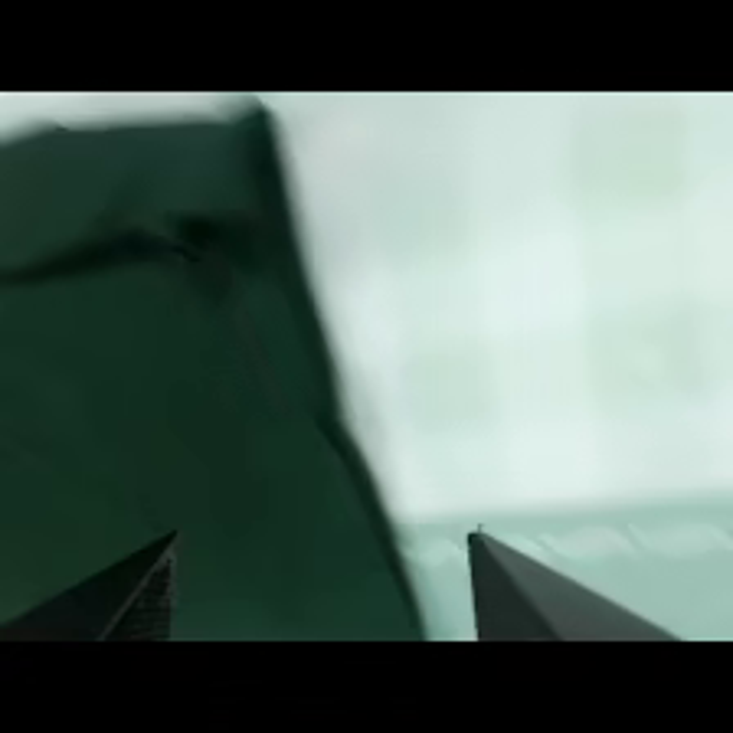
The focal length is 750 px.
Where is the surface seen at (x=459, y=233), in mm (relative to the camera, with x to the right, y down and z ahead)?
(60, -73, 317)

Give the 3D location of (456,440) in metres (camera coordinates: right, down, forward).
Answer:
(0.062, 0.015, 0.339)

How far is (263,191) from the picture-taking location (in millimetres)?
341

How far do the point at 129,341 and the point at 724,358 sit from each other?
25.9 centimetres

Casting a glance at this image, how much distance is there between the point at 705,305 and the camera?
10.76 inches

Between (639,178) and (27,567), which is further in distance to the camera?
(27,567)

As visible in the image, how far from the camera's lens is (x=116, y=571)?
0.17 metres

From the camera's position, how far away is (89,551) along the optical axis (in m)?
0.40

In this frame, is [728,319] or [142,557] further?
[728,319]

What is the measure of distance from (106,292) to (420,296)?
0.15 m

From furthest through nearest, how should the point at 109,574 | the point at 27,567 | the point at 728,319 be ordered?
1. the point at 27,567
2. the point at 728,319
3. the point at 109,574

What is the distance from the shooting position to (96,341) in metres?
0.37

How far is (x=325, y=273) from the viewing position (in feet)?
1.17

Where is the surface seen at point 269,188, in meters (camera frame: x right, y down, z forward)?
(-0.022, -0.100, 0.341)

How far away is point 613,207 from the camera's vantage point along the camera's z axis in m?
0.28

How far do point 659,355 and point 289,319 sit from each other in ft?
0.52

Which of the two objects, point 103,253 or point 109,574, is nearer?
point 109,574

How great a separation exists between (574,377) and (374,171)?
0.12 metres

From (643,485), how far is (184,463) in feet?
0.69

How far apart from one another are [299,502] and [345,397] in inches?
2.19

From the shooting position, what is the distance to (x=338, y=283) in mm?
353

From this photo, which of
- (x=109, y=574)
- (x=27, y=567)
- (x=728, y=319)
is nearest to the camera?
(x=109, y=574)

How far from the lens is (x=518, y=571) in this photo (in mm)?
166
